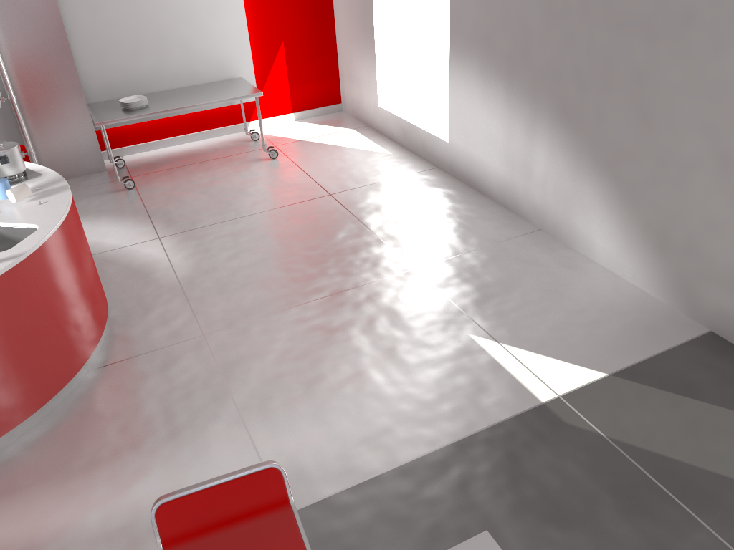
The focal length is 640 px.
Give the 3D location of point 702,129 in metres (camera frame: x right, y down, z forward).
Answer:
(1.77, -0.76, 3.35)

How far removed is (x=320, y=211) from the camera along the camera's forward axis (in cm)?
534

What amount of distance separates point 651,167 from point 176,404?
3013 mm

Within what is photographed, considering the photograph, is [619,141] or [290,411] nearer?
[290,411]

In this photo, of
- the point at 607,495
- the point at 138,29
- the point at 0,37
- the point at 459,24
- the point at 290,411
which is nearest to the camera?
the point at 607,495

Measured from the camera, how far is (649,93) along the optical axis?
3.59m

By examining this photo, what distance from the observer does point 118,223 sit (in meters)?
5.40

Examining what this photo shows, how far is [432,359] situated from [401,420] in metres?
0.51

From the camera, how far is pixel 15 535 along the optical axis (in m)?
2.76

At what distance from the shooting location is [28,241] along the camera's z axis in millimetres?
3212

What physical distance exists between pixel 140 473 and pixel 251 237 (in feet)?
7.74

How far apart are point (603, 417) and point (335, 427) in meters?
1.33

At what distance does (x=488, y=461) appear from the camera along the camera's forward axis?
294 centimetres

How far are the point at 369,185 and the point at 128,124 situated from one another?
111 inches

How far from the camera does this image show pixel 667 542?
2534 mm

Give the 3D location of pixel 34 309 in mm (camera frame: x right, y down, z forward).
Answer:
(-1667, 171, 3189)

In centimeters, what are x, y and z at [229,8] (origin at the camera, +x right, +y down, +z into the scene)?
(-138, -267, 635)

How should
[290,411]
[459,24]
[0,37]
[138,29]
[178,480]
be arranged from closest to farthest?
[178,480] → [290,411] → [459,24] → [0,37] → [138,29]

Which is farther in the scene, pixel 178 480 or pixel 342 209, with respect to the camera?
pixel 342 209

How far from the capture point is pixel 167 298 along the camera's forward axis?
170 inches

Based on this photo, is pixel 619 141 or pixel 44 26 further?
pixel 44 26

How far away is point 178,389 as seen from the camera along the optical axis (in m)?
3.51

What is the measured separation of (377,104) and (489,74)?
211 centimetres
